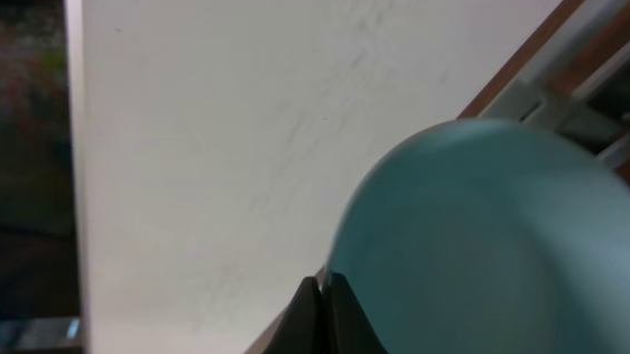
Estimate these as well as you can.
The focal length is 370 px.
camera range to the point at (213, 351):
91 cm.
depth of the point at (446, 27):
31 cm.
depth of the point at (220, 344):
87 cm.
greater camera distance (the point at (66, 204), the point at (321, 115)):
The point at (66, 204).
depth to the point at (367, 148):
41 cm.
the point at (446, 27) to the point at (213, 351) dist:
90 cm.
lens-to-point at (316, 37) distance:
31 cm.
